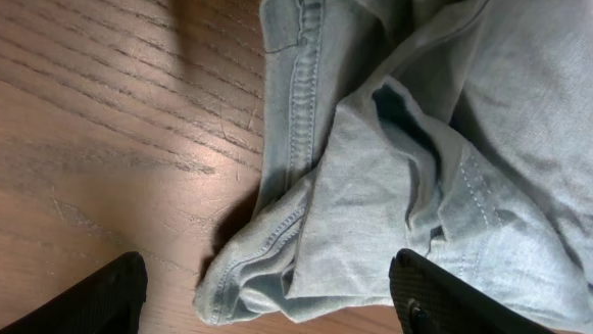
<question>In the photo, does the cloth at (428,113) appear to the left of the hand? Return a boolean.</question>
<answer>False</answer>
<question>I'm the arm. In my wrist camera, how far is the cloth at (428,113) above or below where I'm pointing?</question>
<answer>Up 3.6 cm</answer>
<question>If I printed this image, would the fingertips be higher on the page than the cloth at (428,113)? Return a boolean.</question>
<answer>False</answer>
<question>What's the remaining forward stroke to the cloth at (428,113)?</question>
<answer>3.0 cm</answer>
